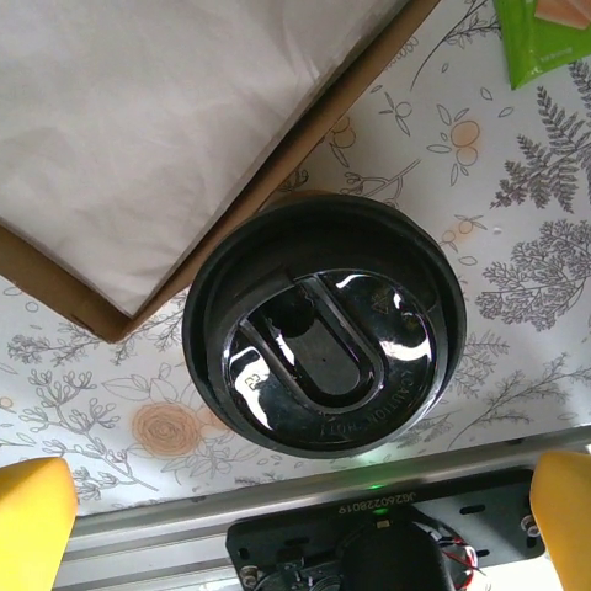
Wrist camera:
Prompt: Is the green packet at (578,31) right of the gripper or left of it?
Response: right

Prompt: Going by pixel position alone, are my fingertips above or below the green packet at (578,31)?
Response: below

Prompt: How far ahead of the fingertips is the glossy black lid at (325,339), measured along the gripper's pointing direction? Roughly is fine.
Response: 2 inches

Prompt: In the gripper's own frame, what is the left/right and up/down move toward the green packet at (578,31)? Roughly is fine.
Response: 4 inches right and 3 inches up

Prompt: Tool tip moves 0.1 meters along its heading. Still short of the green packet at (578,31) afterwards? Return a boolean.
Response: true

